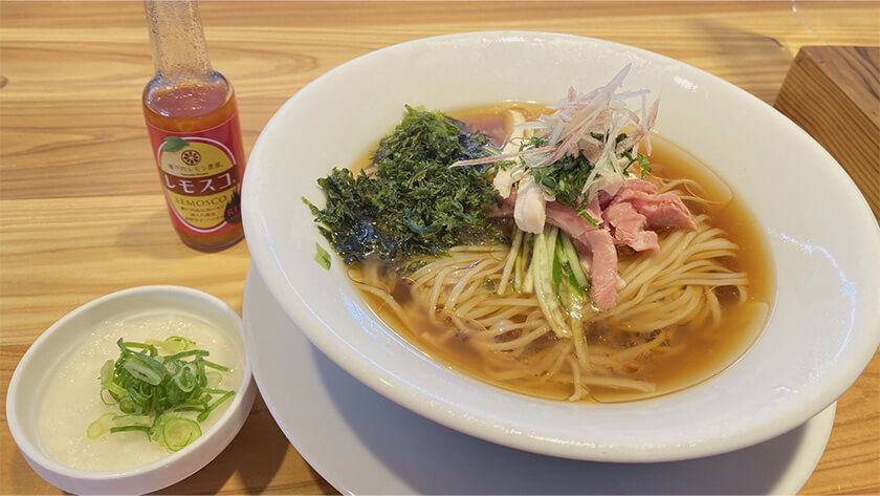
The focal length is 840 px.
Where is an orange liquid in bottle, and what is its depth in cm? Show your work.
Position in the image: (198, 120)
Edges: (188, 86), (221, 248)
Span in the image = sqrt((221 - 188)^2 + (248 - 86)^2) = 165 px
Actual span: about 7.0 cm
Distance = focal length * actual span / span in the image = 840 * 7.0 / 165 = 35.6 cm
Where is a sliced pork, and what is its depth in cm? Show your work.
Position in the image: (655, 205)
Edges: (620, 189), (696, 224)
Span in the image = sqrt((696 - 620)^2 + (224 - 189)^2) = 84 px
Actual span: about 3.6 cm
Distance = focal length * actual span / span in the image = 840 * 3.6 / 84 = 36.0 cm
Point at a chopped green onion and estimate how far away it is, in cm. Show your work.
Position in the image: (159, 390)
Edges: (102, 401), (228, 369)
Span in the image = sqrt((228 - 102)^2 + (401 - 369)^2) = 130 px
Actual span: about 4.7 cm
Distance = focal length * actual span / span in the image = 840 * 4.7 / 130 = 30.4 cm
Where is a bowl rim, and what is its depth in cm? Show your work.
Position in the image: (143, 469)
Edges: (13, 435), (243, 341)
Span in the image = sqrt((243 - 13)^2 + (435 - 341)^2) = 248 px
Actual span: about 8.5 cm
Distance = focal length * actual span / span in the image = 840 * 8.5 / 248 = 28.8 cm
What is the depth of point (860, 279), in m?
0.299
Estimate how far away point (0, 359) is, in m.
0.345
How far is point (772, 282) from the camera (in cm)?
34.3
